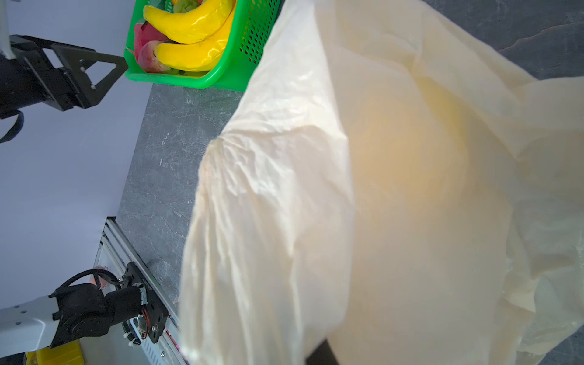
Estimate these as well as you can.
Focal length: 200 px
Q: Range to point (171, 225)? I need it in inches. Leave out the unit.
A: 18.1
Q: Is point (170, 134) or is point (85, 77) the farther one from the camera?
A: point (170, 134)
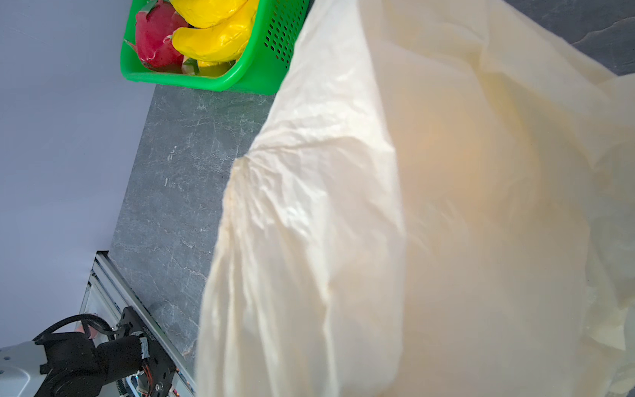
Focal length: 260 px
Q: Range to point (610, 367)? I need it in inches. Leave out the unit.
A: 6.4
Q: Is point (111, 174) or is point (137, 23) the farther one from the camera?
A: point (111, 174)
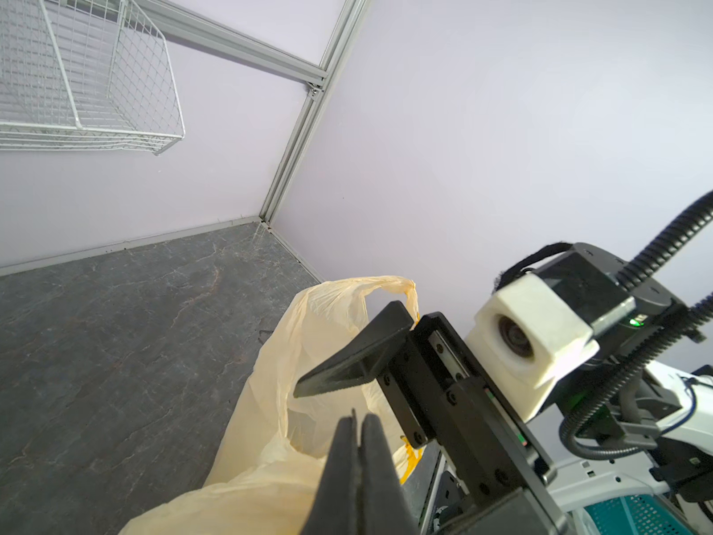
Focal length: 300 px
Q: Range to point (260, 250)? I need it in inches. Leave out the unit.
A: 30.7
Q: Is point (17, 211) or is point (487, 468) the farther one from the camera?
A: point (17, 211)
